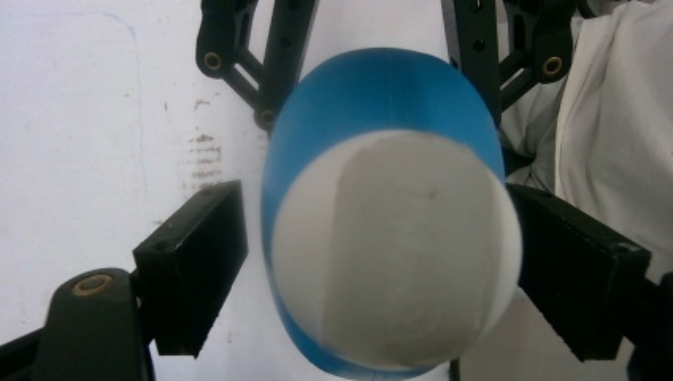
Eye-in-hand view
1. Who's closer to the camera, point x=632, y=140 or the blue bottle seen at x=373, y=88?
blue bottle seen at x=373, y=88
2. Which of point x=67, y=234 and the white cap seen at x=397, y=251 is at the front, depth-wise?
white cap seen at x=397, y=251
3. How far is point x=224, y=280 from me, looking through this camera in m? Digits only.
0.106
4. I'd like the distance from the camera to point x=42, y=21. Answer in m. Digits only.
0.323
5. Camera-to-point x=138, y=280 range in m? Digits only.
0.082
